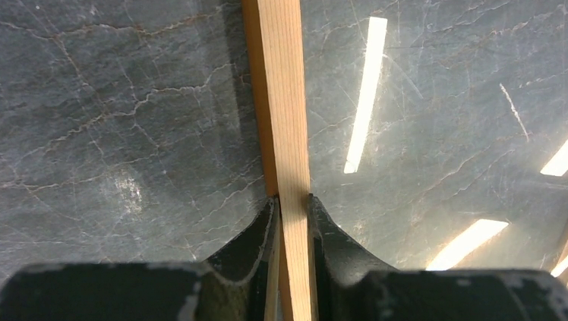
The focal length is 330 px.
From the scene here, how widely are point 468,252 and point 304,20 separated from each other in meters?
0.241

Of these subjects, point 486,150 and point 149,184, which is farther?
point 486,150

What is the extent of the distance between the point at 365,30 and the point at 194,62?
7.7 cm

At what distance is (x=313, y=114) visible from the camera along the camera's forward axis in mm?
155

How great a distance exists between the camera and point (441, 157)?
204 mm

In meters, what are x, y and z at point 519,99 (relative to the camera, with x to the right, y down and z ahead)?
(0.156, -0.040, 0.210)

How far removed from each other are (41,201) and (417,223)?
208 millimetres

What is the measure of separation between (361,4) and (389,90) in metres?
0.046

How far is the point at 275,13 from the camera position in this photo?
117 mm

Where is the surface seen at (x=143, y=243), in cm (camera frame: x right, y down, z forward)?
(-6.2, 3.7, 14.9)

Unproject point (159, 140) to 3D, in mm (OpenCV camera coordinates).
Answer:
(-49, -8, 132)

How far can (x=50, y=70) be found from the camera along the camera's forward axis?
0.110m

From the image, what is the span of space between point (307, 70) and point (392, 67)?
0.047 m

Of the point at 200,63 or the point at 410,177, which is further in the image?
the point at 410,177

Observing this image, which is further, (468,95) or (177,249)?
(468,95)

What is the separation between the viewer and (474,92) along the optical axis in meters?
0.191

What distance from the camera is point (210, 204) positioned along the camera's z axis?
0.505 ft

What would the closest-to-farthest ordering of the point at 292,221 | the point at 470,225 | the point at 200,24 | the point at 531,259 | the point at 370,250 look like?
the point at 200,24 → the point at 292,221 → the point at 370,250 → the point at 470,225 → the point at 531,259

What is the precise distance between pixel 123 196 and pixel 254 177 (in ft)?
0.184

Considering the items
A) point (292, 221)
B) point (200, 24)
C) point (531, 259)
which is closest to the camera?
point (200, 24)

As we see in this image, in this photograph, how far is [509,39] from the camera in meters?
0.184

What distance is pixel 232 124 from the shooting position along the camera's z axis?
5.58 inches

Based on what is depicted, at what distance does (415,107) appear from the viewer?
0.582 ft
